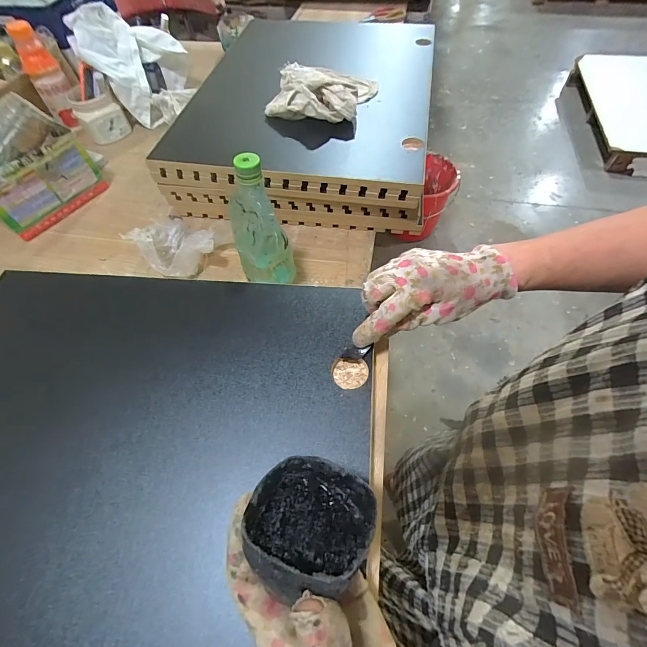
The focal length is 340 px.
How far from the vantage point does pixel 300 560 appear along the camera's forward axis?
0.175 m

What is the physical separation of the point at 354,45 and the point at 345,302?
69.8cm

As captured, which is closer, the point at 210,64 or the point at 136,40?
the point at 136,40

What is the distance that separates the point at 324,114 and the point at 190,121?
248mm

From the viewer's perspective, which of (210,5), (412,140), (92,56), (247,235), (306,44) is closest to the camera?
(247,235)

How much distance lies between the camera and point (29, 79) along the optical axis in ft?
2.246

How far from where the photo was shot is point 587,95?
2.064 m

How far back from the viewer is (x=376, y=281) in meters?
0.313

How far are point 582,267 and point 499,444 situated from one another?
174 mm

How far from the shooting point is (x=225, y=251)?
22.93 inches

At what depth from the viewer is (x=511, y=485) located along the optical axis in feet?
0.757

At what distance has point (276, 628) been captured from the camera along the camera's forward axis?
0.180 m

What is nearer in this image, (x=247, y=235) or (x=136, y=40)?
(x=247, y=235)

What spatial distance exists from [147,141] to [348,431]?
808 mm

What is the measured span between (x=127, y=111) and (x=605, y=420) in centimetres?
97.8

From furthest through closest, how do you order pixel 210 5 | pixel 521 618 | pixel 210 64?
pixel 210 5
pixel 210 64
pixel 521 618

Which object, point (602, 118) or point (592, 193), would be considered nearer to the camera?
point (592, 193)

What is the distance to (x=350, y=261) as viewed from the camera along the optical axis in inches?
21.98

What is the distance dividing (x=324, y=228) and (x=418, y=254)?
0.315 m

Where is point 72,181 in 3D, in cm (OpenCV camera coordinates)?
(-46.0, -26.1, 62.6)

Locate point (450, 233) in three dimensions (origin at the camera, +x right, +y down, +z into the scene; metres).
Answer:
(0.619, -0.439, 1.658)

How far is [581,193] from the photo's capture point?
68.39 inches

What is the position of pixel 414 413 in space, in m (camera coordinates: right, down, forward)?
(0.320, 0.316, 1.201)
